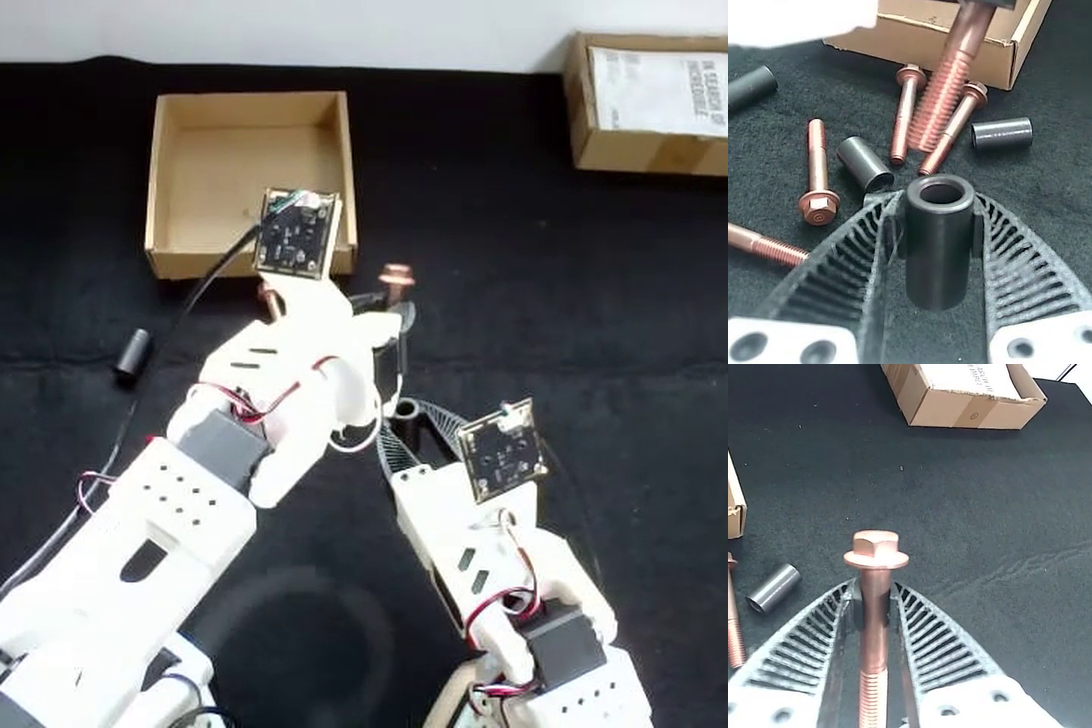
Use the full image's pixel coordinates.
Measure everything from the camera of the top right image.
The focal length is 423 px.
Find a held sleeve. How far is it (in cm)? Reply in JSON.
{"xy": [939, 242], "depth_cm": 11.5}
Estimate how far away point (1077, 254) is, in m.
0.22
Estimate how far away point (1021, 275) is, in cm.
9.3
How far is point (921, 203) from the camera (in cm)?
11.3
